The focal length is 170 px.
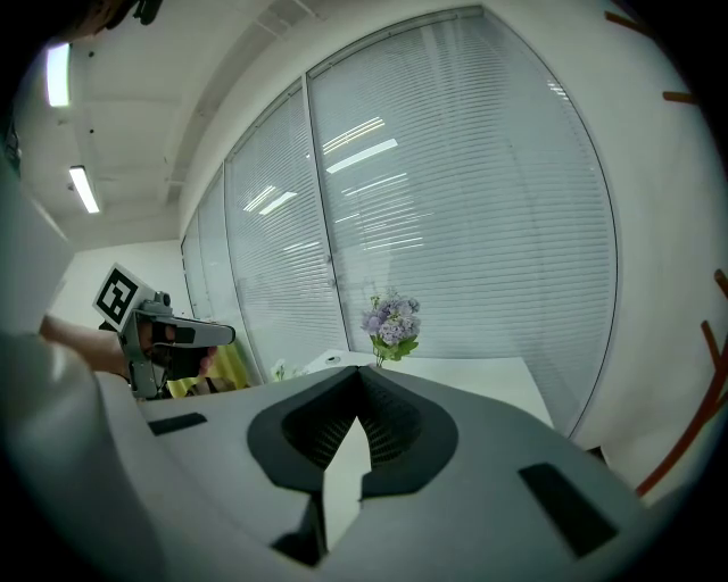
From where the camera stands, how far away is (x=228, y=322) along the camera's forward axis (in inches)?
62.03

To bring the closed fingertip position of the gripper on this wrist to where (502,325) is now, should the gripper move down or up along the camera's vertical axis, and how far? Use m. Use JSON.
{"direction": "down", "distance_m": 0.080}

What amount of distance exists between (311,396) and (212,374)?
176.7 centimetres

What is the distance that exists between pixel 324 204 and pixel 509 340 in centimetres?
89.7

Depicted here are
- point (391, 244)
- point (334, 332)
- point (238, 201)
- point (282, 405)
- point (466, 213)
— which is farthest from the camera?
point (238, 201)

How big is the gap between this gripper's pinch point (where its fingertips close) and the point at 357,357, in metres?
0.659

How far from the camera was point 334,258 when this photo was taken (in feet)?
2.424

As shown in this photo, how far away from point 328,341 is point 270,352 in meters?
0.702

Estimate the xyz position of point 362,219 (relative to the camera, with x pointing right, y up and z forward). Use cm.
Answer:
(0.2, 25.9, 64.6)

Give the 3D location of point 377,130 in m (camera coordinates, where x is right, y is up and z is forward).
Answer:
(0.061, 0.617, 0.539)

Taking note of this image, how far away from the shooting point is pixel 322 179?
694 millimetres

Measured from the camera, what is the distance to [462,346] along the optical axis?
0.546 metres

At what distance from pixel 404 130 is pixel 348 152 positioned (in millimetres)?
243

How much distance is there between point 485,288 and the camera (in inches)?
19.05

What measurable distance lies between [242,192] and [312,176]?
75.2 cm

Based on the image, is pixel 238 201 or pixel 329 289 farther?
pixel 238 201

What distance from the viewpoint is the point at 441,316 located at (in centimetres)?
56.8

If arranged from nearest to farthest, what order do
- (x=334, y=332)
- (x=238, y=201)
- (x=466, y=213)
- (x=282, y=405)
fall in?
(x=282, y=405) → (x=466, y=213) → (x=334, y=332) → (x=238, y=201)

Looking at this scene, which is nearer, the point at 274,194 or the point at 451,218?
the point at 451,218

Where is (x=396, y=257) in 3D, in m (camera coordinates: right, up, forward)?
(0.126, 0.104, 0.610)

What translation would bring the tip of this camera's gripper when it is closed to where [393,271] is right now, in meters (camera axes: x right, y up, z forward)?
(0.122, 0.108, 0.519)

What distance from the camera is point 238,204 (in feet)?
3.555

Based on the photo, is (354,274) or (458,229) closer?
(458,229)

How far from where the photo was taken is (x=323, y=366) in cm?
67.0

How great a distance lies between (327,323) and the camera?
82.5cm

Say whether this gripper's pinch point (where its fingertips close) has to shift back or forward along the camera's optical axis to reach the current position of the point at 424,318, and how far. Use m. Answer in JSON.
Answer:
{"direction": "forward", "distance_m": 0.492}

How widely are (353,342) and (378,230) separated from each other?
510 mm
